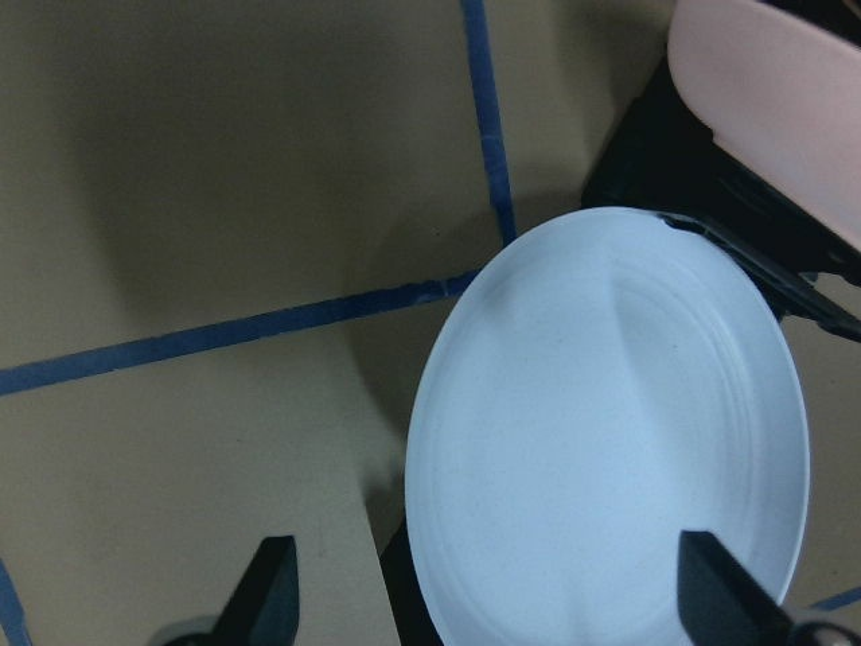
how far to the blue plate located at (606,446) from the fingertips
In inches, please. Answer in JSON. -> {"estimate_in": 5.1}
